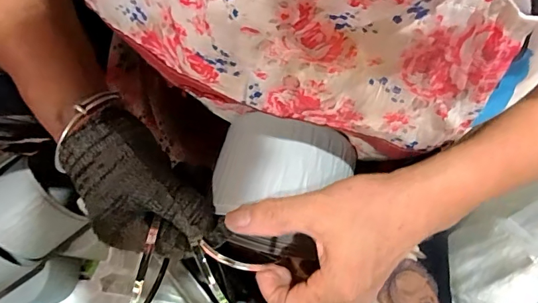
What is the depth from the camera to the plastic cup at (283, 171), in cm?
32.4
